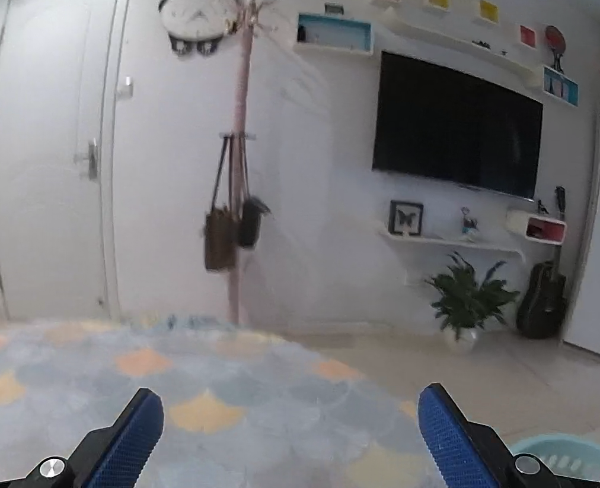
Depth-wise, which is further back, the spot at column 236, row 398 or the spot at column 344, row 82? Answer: the spot at column 344, row 82
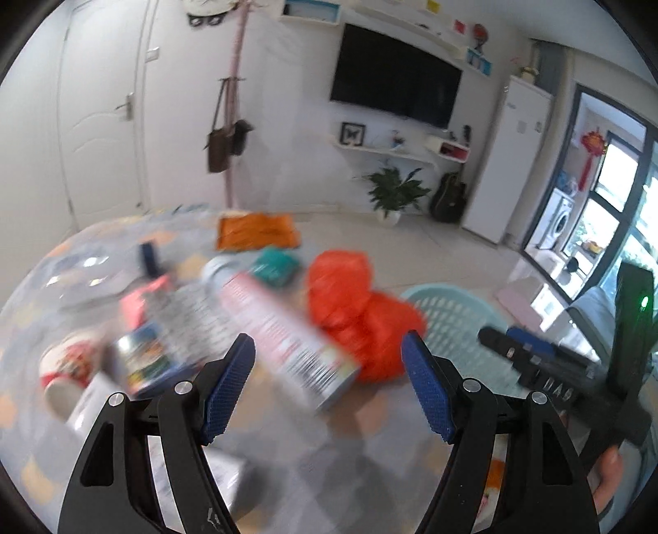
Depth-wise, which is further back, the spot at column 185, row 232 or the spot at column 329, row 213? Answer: the spot at column 329, row 213
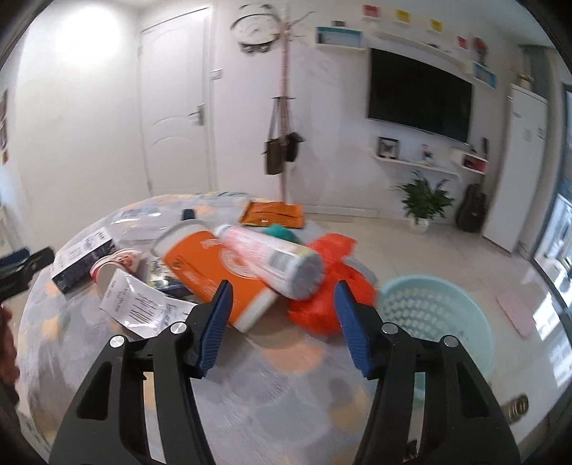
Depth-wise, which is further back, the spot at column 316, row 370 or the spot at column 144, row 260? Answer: the spot at column 144, row 260
